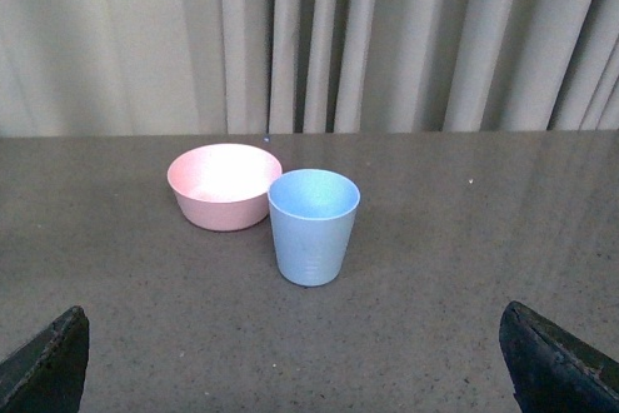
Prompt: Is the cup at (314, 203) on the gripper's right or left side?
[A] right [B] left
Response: A

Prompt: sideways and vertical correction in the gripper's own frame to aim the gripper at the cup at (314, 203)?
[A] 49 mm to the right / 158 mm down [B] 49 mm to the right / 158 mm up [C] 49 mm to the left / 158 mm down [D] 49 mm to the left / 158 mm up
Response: A

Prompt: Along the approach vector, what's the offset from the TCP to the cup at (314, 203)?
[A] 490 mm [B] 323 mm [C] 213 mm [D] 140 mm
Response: B

